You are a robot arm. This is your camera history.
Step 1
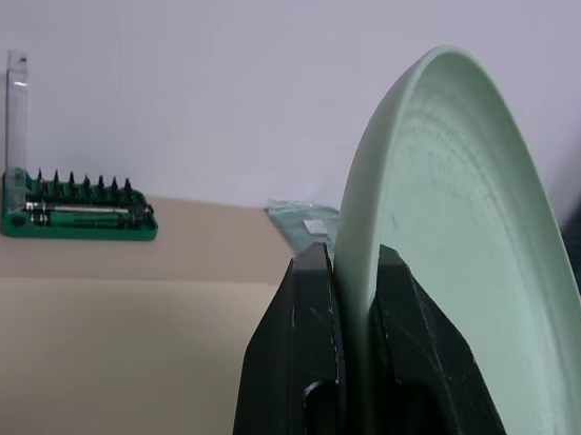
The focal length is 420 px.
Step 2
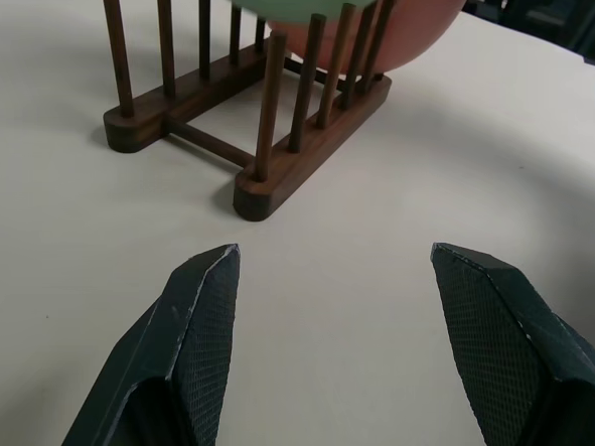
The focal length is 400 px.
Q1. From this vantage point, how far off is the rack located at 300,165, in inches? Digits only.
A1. 9.2

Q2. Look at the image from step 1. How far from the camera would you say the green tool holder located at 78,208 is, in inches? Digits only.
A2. 17.9

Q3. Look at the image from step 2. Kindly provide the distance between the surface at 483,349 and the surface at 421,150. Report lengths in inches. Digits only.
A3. 9.7

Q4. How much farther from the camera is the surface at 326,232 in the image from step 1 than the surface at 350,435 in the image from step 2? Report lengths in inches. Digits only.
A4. 19.4

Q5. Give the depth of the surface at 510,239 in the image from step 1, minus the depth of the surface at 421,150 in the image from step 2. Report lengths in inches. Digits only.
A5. -3.9

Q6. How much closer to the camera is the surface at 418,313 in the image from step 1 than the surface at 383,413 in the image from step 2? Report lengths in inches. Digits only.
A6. 3.1

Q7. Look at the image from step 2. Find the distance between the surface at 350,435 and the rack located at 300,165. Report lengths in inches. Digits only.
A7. 5.7

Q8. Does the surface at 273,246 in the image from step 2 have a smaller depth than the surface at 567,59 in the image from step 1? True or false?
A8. true

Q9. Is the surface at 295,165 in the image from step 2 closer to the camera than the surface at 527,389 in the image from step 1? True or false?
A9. false

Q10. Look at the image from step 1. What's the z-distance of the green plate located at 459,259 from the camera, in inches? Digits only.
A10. 6.6

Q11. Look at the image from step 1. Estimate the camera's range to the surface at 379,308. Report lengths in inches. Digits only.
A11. 2.7

